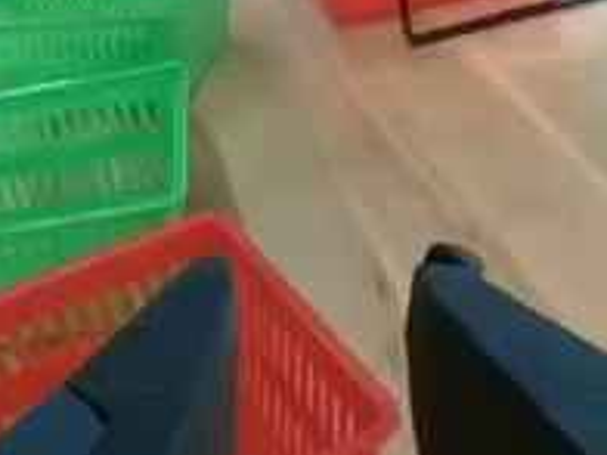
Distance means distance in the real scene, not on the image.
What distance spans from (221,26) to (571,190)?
9.51 inches

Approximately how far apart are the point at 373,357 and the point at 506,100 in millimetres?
176

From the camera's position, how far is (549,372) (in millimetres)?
80

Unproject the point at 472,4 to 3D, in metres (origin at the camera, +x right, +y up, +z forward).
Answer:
(0.093, 0.125, 0.557)

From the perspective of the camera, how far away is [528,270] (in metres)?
0.36

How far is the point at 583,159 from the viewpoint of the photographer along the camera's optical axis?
417 millimetres

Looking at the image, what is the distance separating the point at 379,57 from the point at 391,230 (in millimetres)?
158

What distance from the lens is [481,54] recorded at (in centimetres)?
51.0

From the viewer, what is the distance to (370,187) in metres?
0.42

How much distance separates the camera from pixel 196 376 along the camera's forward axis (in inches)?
2.99

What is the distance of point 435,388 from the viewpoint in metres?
0.10

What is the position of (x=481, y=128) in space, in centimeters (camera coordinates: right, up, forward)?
(7.8, 4.5, 45.0)

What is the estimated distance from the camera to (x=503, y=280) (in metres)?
0.36

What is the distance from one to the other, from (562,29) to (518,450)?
46.8 cm

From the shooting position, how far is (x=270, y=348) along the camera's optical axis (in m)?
0.29

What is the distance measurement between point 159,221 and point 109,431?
0.28 m

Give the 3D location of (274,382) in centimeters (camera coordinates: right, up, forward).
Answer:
(-0.9, -4.4, 29.2)

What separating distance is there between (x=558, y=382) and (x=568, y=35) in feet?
1.51
